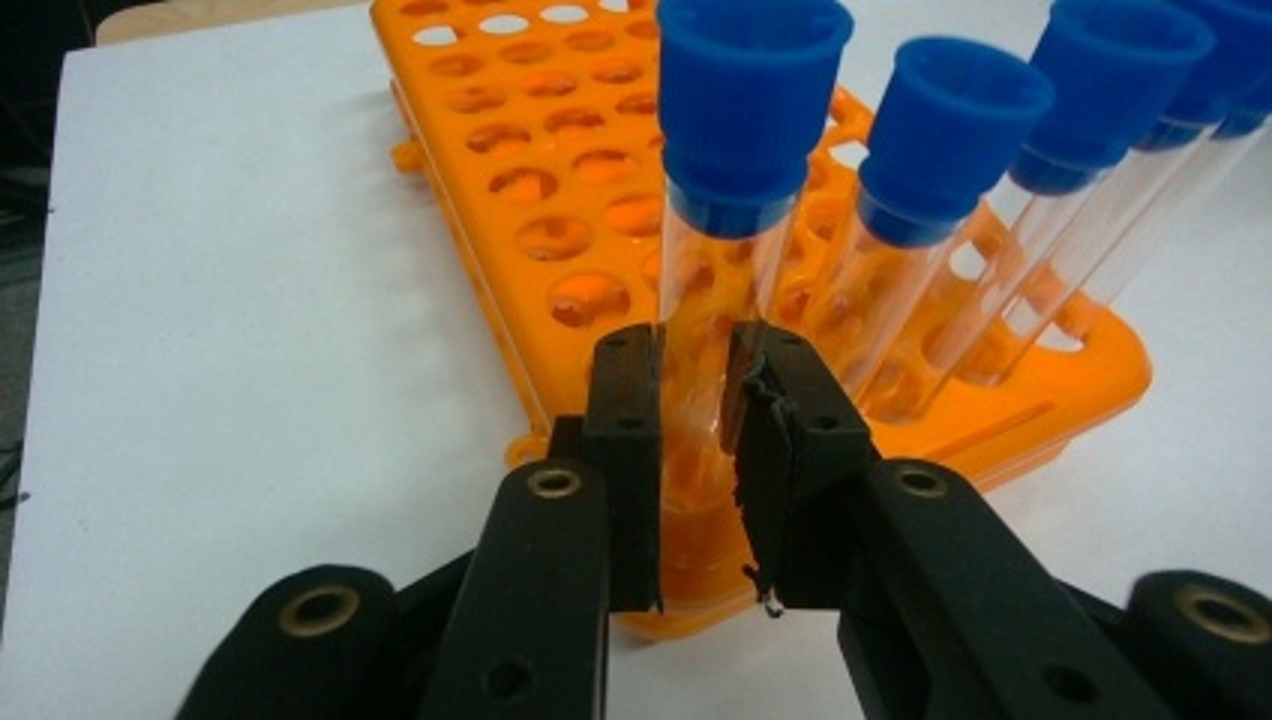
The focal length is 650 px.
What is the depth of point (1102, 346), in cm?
13.8
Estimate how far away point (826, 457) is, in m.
0.074
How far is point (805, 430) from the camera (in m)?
0.073
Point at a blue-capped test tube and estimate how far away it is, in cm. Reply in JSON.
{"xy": [1120, 52], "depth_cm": 6.8}
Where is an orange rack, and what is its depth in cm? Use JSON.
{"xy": [526, 73], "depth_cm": 20.3}
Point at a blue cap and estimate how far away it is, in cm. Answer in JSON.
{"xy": [748, 67], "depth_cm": 5.1}
